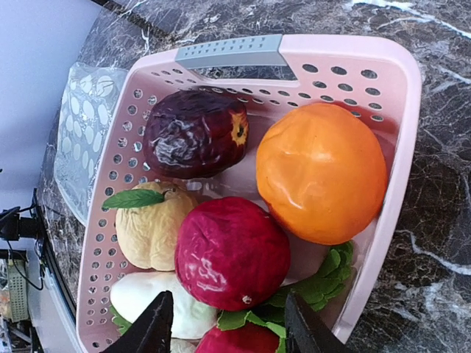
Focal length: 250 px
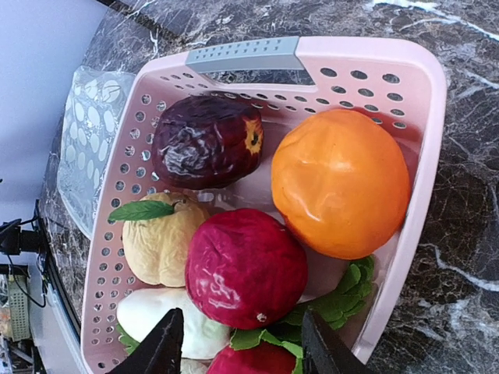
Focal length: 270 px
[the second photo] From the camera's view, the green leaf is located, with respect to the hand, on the left.
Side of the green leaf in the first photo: left.
